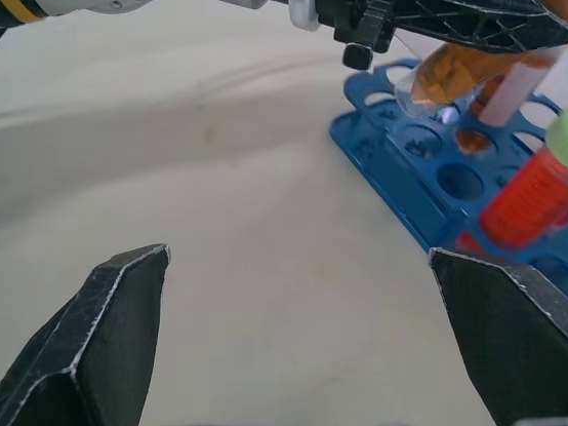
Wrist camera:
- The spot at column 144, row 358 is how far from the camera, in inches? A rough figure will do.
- 3 in from the camera.
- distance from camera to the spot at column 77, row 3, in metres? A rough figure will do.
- It's 0.19 m away.
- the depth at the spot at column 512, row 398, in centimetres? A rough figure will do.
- Roughly 7 cm.
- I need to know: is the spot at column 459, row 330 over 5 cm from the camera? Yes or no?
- yes
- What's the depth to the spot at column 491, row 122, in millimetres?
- I'd say 274 mm.
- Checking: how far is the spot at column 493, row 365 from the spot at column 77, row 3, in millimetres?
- ~227 mm
